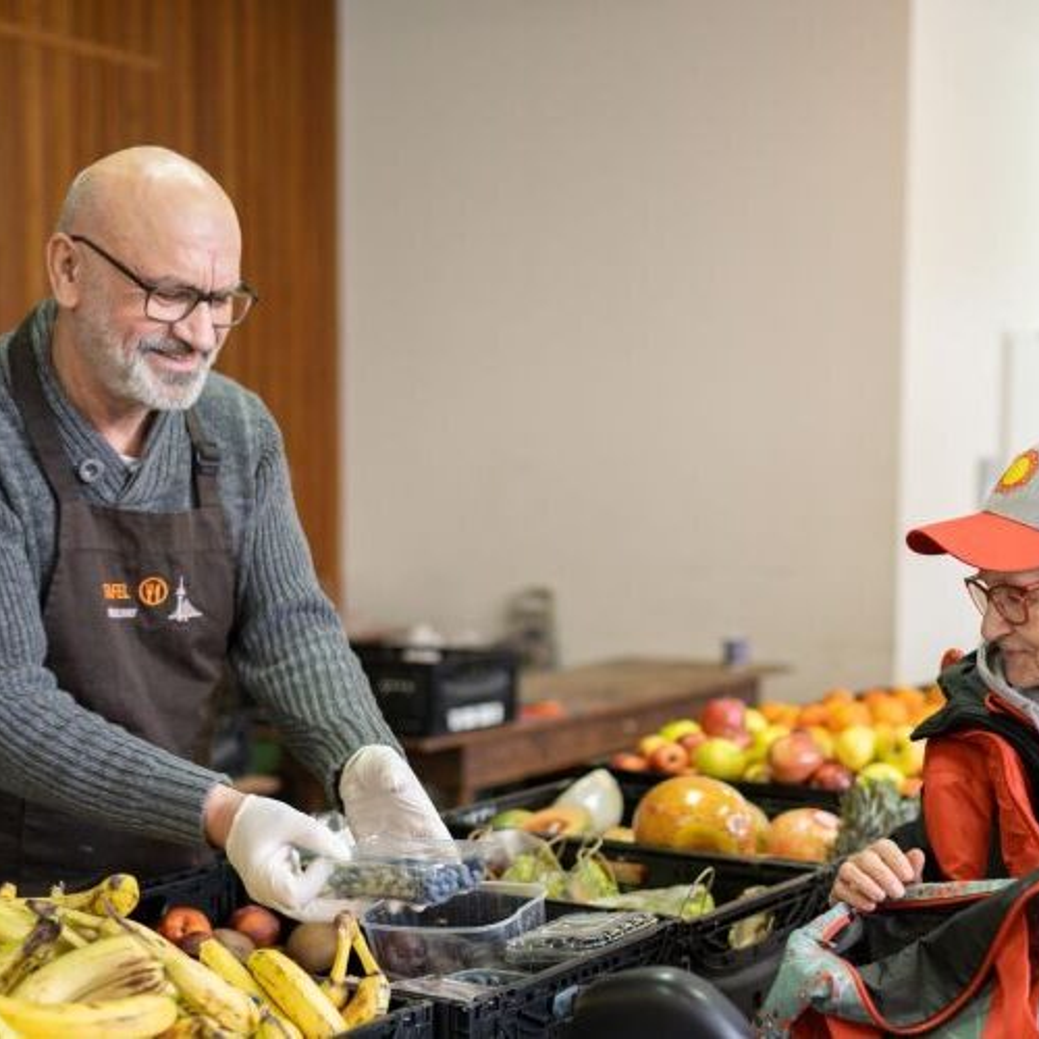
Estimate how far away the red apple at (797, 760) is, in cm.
330.7
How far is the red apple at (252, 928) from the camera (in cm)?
217.2
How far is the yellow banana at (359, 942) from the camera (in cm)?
191.2
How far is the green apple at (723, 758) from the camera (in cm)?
341.1
